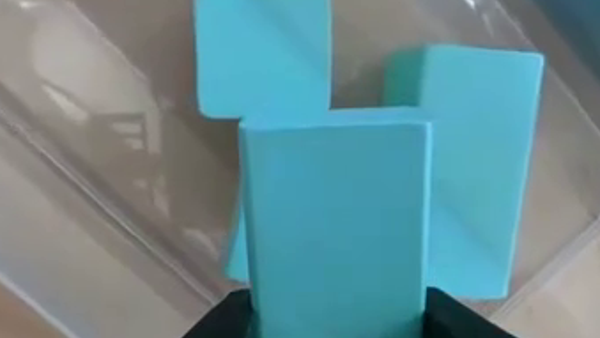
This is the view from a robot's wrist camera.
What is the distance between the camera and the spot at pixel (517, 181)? ~141 millimetres.
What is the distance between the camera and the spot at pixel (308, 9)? ~129 millimetres.
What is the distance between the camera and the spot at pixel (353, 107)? ~171 millimetres.
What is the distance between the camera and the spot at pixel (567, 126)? ~182 millimetres.
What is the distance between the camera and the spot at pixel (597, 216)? ~187 millimetres.
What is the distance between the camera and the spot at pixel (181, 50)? ~168 millimetres.
